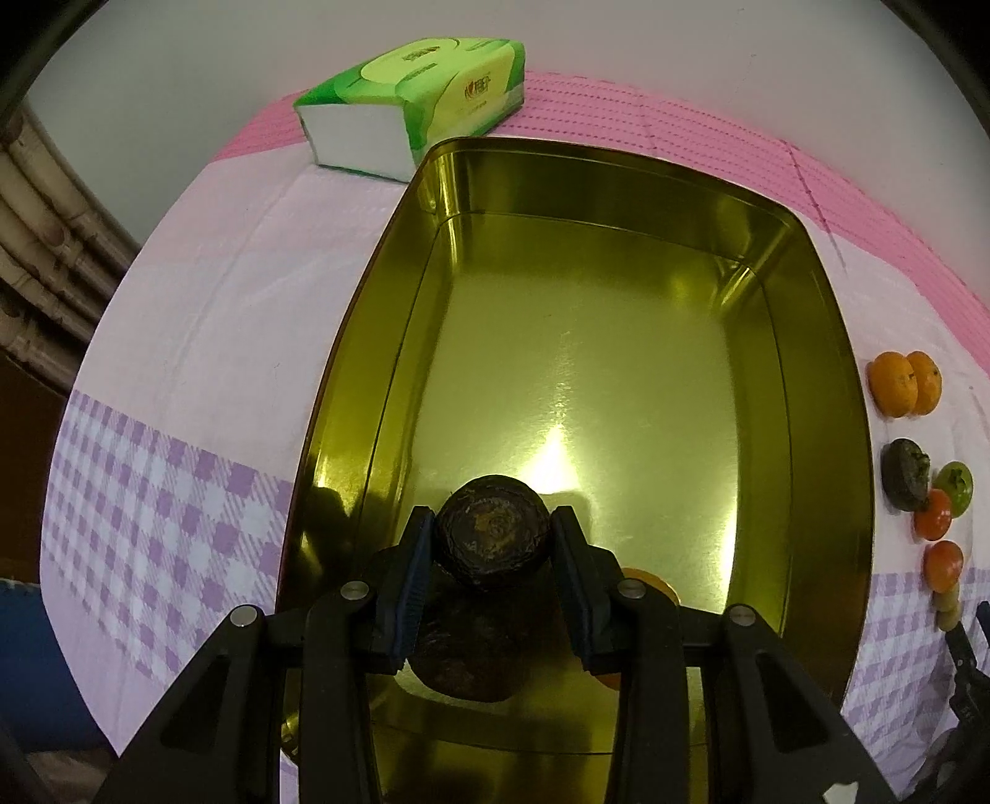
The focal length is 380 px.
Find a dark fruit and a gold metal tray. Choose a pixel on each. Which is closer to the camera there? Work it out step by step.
Dark fruit: pixel (493, 526), depth ≈ 10.7 cm
Gold metal tray: pixel (624, 333), depth ≈ 15.1 cm
Depths: 10.7 < 15.1
Answer: dark fruit
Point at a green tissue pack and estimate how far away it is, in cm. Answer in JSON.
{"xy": [387, 110], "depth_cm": 14.3}
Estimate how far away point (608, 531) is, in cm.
12.7
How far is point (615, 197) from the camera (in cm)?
15.0
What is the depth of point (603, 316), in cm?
15.4
